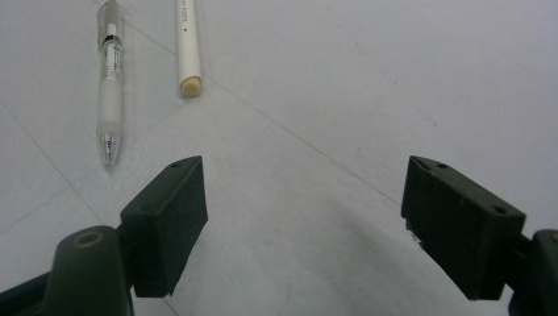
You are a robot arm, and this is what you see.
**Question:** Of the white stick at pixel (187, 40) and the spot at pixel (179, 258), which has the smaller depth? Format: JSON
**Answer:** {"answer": "spot at pixel (179, 258)"}

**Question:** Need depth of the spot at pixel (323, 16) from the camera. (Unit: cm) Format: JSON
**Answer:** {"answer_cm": 21.1}

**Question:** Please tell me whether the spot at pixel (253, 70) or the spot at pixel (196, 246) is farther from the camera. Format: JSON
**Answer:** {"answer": "spot at pixel (253, 70)"}

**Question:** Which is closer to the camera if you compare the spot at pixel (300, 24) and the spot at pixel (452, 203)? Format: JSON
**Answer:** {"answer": "spot at pixel (452, 203)"}

